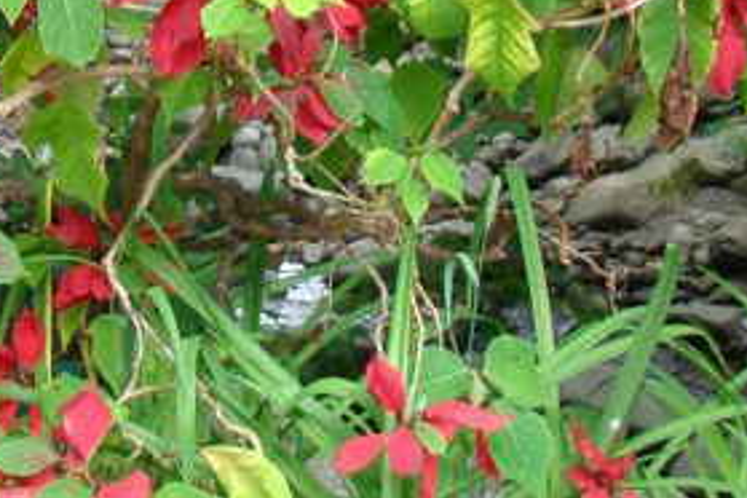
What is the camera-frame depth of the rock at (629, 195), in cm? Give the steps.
Edge pixels: (564, 221), (697, 170)
True span across the line of sight ≈ 40.7 cm
Span in the image = sqrt((697 - 564)^2 + (221 - 170)^2) = 142 px
Focal length ≈ 1980 px
Depth = focal length * true span / span in the image = 1980 * 40.7 / 142 = 567.5 cm
